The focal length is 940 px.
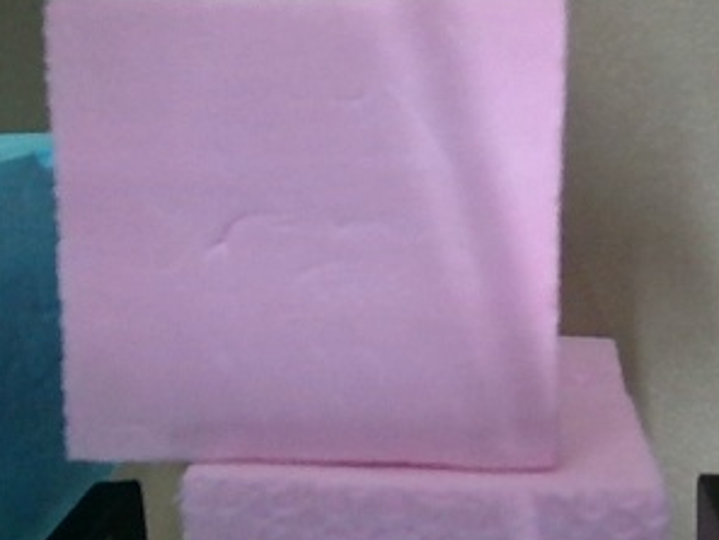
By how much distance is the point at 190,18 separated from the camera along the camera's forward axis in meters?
0.111

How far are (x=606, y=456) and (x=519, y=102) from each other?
0.048m

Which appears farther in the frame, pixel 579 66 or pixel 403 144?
pixel 579 66

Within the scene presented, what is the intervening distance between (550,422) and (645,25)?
0.260ft

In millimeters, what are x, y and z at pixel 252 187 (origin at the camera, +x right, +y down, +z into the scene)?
(-12, -10, 114)

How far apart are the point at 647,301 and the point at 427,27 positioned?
0.084m

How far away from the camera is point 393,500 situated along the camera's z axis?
117 mm

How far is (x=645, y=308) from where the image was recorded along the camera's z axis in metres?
0.169

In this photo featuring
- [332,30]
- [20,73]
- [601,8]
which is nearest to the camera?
[332,30]

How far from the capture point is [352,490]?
4.65 inches

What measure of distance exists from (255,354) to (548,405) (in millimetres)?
36

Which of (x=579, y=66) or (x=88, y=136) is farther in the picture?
(x=579, y=66)

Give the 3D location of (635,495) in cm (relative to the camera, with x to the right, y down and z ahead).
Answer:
(3.3, 2.7, 11.3)

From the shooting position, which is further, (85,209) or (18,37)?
(18,37)

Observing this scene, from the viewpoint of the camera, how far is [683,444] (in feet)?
0.570

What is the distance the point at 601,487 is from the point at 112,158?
7.1cm

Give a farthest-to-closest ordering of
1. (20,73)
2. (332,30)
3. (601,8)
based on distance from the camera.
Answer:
(20,73) > (601,8) > (332,30)

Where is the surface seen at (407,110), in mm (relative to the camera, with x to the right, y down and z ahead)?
(6, -19, 108)

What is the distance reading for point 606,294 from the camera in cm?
17.0

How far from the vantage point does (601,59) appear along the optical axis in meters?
0.160

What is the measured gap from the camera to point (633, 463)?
0.393ft

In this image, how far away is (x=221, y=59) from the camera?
0.364 ft

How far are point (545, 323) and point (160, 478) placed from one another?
105mm
